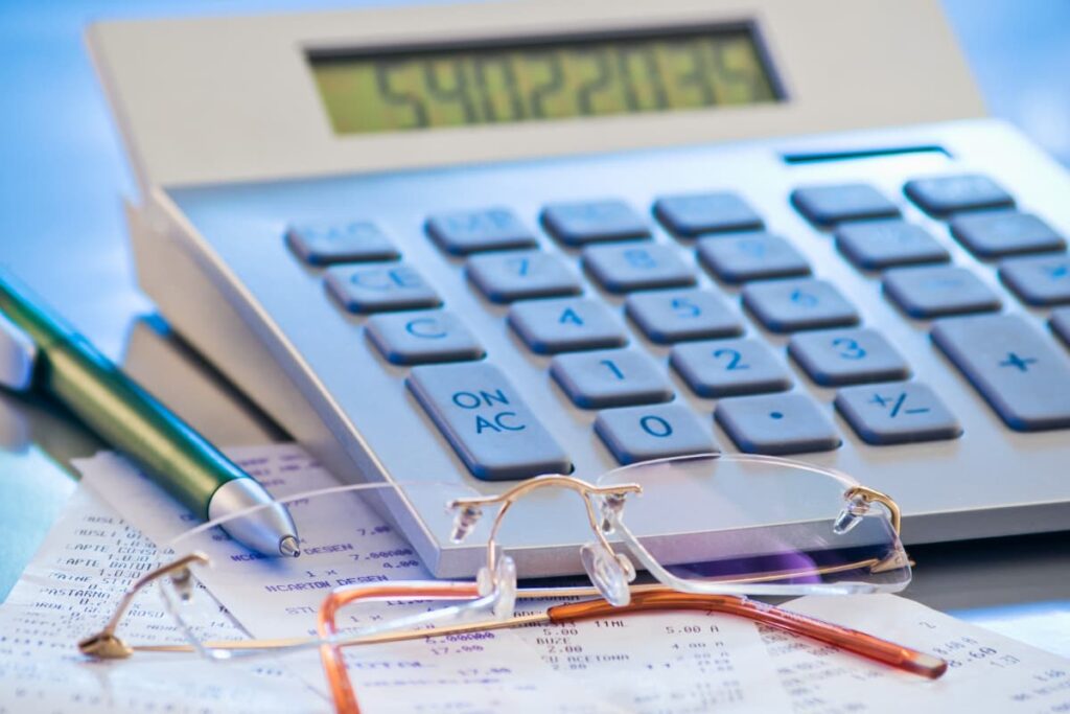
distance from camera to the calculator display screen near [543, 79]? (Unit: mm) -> 513mm
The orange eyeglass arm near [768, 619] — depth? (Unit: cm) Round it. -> 37cm
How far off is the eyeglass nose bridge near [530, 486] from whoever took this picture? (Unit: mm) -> 365mm
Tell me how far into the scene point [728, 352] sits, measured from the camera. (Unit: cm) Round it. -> 42cm
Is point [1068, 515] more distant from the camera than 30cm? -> yes
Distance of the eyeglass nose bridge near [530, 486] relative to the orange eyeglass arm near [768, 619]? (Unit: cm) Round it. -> 4cm
